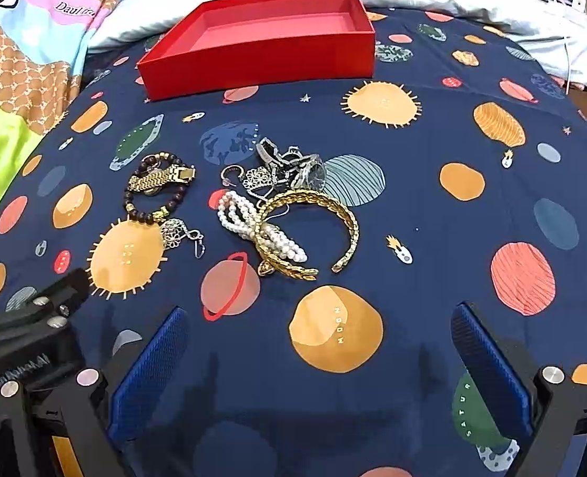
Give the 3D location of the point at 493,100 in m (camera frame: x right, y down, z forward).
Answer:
(0.191, -0.132, 0.251)

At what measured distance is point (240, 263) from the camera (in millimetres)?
188

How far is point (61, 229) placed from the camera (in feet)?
0.73

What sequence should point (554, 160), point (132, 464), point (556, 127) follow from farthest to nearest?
point (556, 127), point (554, 160), point (132, 464)

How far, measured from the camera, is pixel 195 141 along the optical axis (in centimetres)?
25.7

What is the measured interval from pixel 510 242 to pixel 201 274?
0.19m

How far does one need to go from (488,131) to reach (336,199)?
0.15 metres

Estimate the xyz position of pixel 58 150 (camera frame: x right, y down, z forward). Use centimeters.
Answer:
(-27.6, -9.6, 29.6)

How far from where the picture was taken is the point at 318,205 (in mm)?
205

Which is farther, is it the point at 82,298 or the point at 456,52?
the point at 456,52

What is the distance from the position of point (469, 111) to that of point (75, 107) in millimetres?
486

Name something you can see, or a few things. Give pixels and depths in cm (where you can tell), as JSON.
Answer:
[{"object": "empty red box", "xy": [261, 43], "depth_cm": 25.6}, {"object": "gold bangle", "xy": [314, 227]}, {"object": "pearl strand", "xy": [280, 244]}, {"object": "gold watch", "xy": [161, 178], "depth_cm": 22.5}]

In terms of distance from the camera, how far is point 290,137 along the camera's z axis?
245mm

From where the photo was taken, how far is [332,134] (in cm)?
24.1

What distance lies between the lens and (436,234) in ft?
0.59

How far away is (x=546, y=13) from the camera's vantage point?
0.40 metres

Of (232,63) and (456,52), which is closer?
(232,63)

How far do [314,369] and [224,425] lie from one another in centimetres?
5.3
